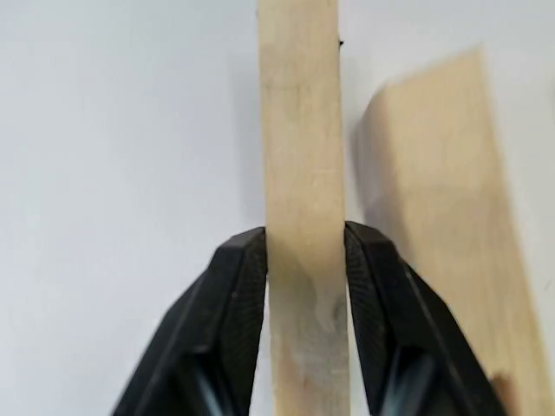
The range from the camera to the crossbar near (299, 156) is 92 millimetres.
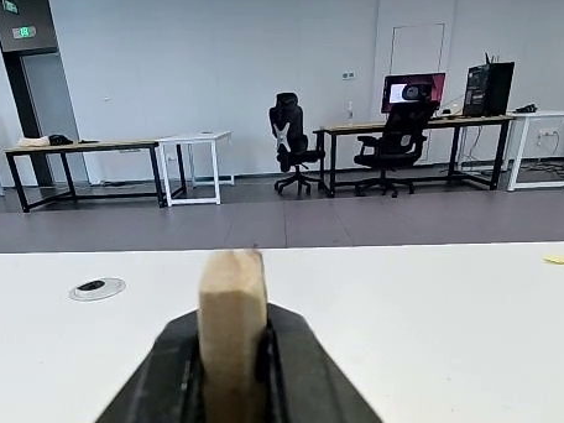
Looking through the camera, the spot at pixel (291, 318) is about 75 millimetres away.
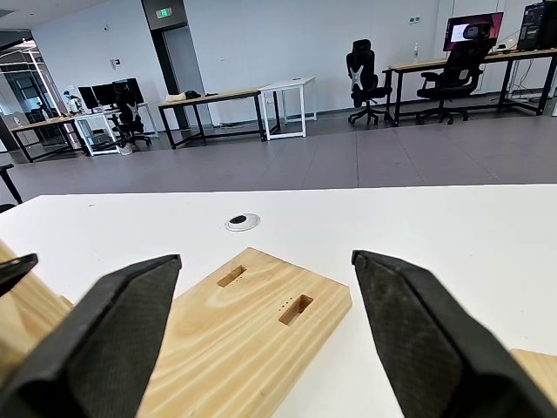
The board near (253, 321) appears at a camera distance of 196 millimetres.
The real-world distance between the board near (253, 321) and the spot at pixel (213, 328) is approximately 30 millimetres.
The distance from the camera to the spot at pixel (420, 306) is 62 millimetres.
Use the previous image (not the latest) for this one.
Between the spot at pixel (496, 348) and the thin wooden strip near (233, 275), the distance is 262 millimetres.
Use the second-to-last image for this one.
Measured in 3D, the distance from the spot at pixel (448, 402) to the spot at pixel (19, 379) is 278 millimetres.
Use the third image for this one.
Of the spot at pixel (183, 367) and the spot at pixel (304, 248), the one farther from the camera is the spot at pixel (304, 248).
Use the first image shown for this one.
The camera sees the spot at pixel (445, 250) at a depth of 104 millimetres.
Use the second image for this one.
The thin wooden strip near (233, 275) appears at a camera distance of 70 millimetres.
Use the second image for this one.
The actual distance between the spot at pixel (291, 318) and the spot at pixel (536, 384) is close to 229 millimetres.
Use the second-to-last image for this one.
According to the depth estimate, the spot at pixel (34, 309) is 322 millimetres from the camera.
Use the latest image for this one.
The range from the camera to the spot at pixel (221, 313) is 207 millimetres.
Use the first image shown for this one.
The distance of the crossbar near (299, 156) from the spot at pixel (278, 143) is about 9 millimetres.
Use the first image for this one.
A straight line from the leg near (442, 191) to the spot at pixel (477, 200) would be 14 millimetres long.
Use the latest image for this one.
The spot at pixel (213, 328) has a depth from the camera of 197 millimetres.
